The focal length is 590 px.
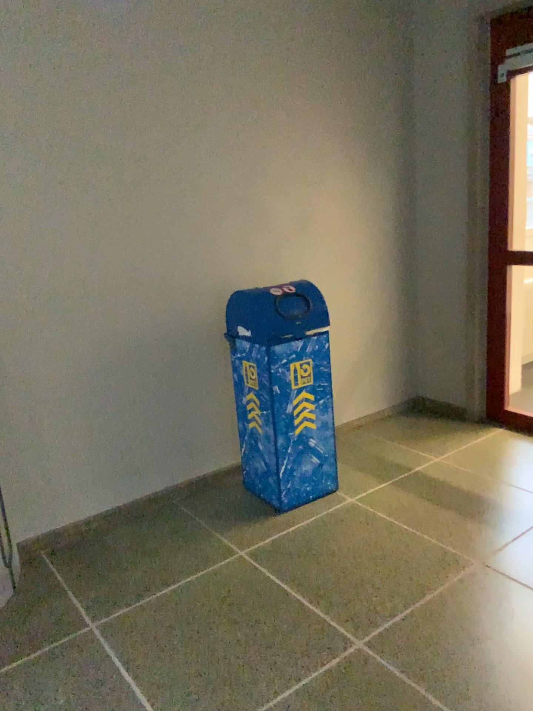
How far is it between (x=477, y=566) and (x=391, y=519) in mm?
477

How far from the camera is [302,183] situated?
132 inches

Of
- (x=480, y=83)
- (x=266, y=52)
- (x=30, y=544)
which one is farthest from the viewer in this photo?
(x=480, y=83)

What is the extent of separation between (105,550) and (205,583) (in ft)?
1.84

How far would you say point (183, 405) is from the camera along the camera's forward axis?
10.2 ft

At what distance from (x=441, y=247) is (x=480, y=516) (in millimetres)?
1801

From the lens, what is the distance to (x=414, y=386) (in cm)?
416

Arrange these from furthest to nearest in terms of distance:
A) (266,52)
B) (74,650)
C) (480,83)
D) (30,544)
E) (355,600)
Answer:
1. (480,83)
2. (266,52)
3. (30,544)
4. (355,600)
5. (74,650)

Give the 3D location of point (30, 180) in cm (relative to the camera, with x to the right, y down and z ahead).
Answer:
(-99, -71, 249)

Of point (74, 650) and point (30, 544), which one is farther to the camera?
point (30, 544)

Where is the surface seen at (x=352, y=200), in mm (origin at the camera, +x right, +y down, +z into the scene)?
(532, -900, 3586)

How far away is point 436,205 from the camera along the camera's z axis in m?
3.76

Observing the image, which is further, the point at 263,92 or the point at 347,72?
the point at 347,72

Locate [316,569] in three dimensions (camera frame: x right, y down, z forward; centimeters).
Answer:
(21, 91, 242)

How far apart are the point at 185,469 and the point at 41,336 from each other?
106cm

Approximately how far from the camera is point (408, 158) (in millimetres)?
3822

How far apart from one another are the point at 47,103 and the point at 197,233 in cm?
89

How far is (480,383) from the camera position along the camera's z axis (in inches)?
150

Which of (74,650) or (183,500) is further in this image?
(183,500)

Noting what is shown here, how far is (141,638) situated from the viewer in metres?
2.10

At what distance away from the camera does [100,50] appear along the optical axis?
2.58m

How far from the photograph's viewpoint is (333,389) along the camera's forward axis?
3727mm

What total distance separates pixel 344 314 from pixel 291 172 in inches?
36.6
